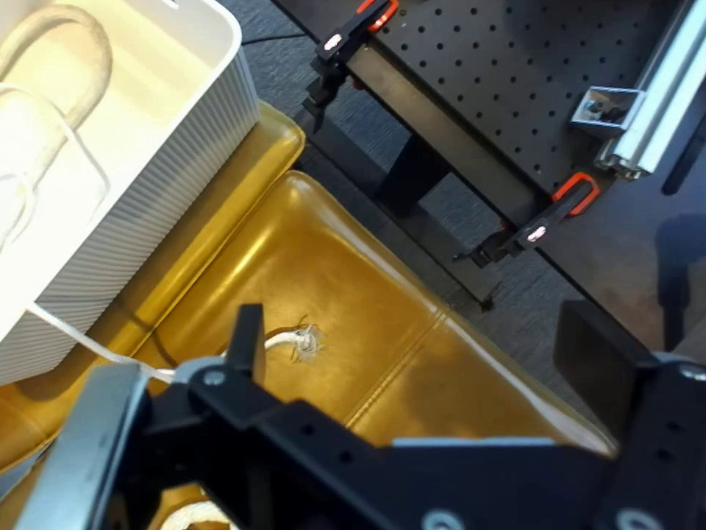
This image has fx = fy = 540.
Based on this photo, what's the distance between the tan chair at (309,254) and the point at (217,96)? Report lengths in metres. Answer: 0.202
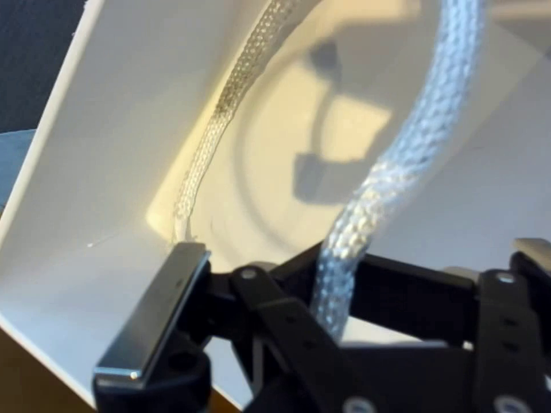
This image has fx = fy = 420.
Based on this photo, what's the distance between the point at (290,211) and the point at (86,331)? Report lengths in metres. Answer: 0.165
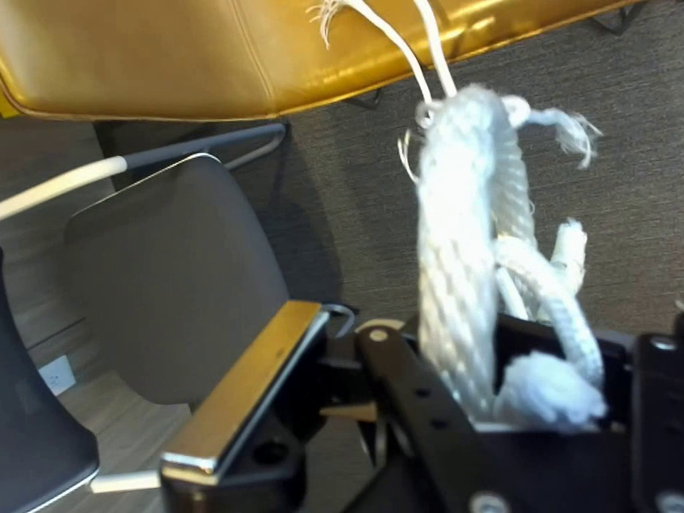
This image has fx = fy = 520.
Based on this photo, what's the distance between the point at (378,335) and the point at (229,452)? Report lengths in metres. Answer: 0.047
